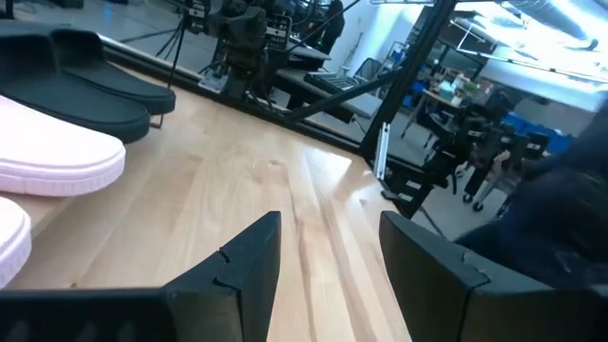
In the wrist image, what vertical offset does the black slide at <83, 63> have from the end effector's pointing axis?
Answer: up 6 centimetres
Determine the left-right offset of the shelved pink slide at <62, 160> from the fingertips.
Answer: left 18 centimetres
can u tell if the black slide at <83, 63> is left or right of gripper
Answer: left
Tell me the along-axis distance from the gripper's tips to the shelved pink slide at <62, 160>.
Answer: 11 centimetres
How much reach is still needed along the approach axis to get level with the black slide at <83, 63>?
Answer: 31 centimetres
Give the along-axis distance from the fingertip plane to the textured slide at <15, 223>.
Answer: 4 centimetres
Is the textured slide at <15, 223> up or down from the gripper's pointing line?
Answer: down
